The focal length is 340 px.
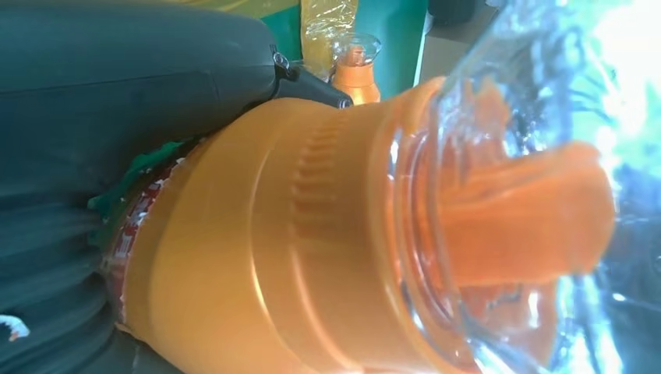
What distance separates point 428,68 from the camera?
32.98 inches
